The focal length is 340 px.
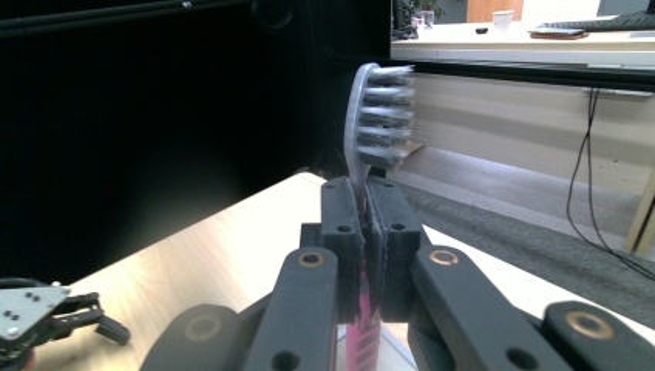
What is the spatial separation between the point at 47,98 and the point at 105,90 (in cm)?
16.3

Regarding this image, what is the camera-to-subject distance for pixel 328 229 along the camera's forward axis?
7.9 centimetres

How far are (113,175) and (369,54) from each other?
108.2 centimetres

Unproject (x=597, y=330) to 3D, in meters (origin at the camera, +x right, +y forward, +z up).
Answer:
(0.043, 0.053, -0.023)

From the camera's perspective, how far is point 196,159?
4.679 feet

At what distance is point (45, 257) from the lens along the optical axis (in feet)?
3.834

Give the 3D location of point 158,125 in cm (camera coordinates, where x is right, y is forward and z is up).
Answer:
(-64.7, 128.4, 22.6)

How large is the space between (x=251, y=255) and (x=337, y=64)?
1139 mm

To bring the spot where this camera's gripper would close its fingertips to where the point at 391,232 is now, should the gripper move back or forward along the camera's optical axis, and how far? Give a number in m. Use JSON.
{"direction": "back", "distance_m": 0.037}

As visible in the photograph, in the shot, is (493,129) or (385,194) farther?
(493,129)

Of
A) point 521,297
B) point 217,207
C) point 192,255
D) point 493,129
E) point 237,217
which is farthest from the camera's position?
point 217,207

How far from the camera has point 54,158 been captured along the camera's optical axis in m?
1.106

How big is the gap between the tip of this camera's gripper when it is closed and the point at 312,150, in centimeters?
168.0

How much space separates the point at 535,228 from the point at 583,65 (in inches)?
26.58

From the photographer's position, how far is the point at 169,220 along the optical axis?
1.421 m

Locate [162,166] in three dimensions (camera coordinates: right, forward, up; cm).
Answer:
(-65.7, 134.1, 7.5)

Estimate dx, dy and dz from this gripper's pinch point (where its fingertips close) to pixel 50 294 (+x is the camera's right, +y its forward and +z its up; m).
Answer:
(-0.282, 0.216, -0.102)

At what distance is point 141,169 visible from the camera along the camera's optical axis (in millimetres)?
1290

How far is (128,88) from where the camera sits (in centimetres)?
118.6

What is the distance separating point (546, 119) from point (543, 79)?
46.5cm

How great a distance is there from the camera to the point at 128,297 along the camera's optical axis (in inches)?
18.89

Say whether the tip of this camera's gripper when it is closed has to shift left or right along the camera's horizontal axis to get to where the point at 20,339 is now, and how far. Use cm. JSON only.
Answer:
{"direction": "left", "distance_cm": 29.3}

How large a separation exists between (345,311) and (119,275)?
0.566 meters

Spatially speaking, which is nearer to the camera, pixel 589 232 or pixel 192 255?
pixel 192 255

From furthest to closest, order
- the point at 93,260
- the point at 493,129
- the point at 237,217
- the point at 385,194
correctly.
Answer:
the point at 493,129 > the point at 93,260 > the point at 237,217 > the point at 385,194

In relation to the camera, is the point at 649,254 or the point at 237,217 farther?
the point at 649,254

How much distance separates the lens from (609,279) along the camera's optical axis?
113.7 cm
